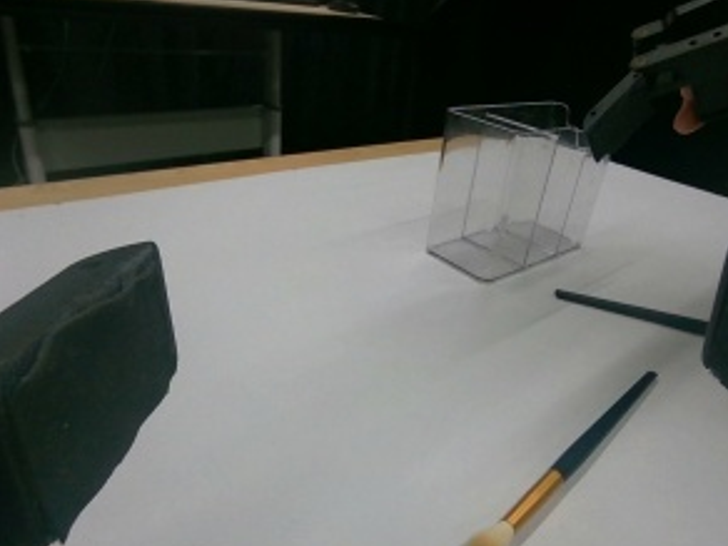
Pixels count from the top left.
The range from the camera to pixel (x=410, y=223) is 440 millimetres.
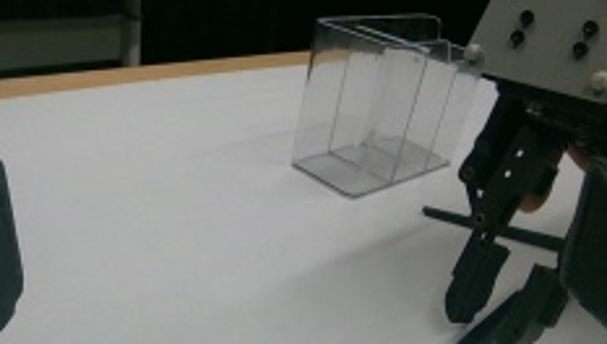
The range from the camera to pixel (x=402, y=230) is 350 millimetres.
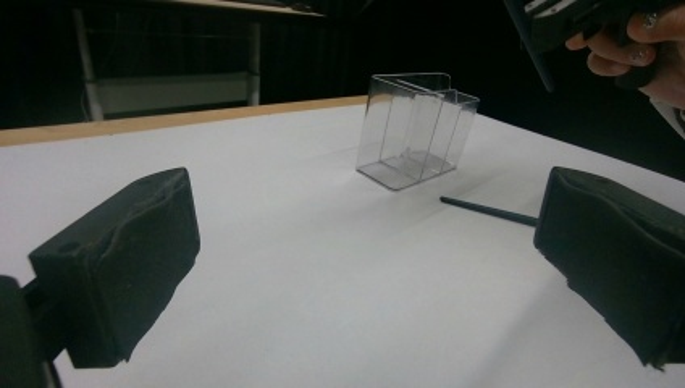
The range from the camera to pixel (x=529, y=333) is 218 millimetres.
